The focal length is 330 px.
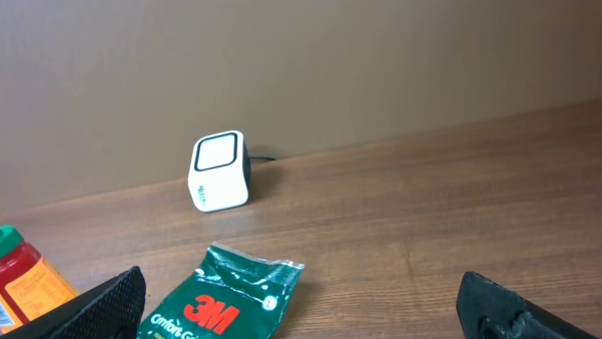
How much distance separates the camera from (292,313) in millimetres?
311

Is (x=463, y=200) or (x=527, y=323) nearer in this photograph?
(x=527, y=323)

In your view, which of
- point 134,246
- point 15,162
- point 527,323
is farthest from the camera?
point 15,162

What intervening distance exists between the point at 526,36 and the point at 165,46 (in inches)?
23.54

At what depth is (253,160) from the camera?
2.119 feet

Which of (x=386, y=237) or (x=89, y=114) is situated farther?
(x=89, y=114)

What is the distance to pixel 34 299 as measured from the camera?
0.243 m

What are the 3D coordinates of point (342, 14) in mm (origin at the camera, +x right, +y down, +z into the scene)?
(66, -248, 517)

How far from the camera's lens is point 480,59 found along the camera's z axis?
0.540 meters

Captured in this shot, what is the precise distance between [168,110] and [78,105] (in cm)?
17.3

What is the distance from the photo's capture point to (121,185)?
0.690 m

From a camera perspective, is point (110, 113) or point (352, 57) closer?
point (352, 57)

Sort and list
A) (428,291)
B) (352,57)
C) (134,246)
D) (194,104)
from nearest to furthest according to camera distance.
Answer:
(428,291)
(134,246)
(352,57)
(194,104)

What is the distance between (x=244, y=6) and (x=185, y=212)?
1.138 ft

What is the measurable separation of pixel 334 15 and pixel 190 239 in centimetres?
40.9

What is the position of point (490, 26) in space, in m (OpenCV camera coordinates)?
(0.304, -0.229, 0.515)

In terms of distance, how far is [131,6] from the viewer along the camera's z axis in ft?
1.718

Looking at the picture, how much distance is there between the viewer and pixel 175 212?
54.5cm

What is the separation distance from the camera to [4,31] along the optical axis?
551mm

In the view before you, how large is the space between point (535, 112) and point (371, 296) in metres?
0.493

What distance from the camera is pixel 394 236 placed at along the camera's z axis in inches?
14.72

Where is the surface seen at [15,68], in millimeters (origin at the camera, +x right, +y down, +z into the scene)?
(-515, -182, 580)

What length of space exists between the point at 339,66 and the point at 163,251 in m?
0.400
